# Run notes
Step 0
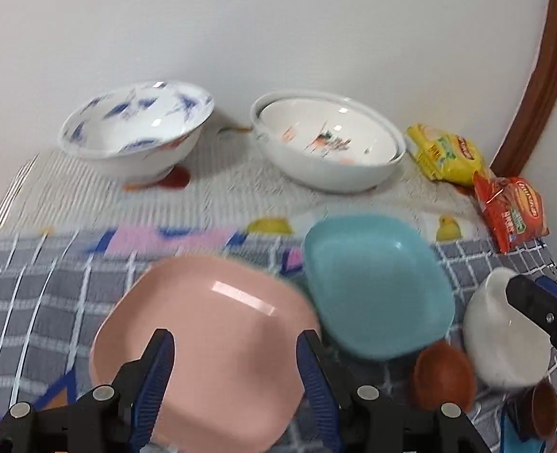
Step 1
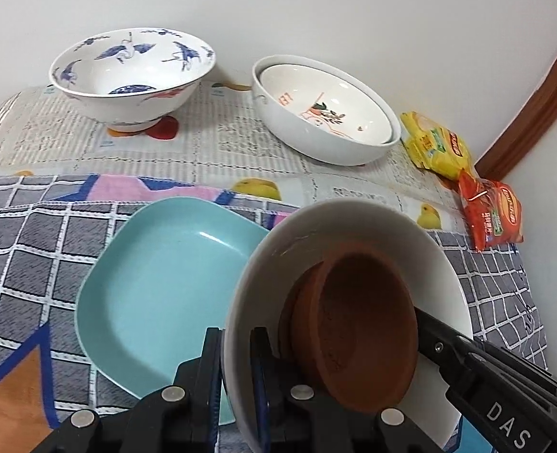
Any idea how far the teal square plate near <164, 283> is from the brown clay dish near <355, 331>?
13.8 centimetres.
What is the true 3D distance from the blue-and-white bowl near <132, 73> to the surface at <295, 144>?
23.1 centimetres.
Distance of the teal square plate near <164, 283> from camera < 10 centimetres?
No.
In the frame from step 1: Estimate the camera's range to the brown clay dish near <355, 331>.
13.1 centimetres.
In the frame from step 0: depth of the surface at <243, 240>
27.2 centimetres.
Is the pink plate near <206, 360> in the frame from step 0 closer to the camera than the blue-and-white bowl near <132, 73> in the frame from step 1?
Yes.
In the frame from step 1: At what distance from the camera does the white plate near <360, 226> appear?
13.4 centimetres.
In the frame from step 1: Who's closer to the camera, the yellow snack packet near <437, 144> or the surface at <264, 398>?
The surface at <264, 398>.
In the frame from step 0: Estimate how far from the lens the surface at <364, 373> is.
21.2 centimetres.
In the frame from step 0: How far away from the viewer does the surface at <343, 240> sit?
29.1 centimetres.
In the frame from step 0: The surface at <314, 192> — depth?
35.2 centimetres.
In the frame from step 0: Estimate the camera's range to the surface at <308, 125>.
42.0 centimetres.
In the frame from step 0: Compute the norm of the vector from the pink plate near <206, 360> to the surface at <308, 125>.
34.9 centimetres.
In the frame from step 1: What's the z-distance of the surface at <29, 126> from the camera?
25.2 centimetres.
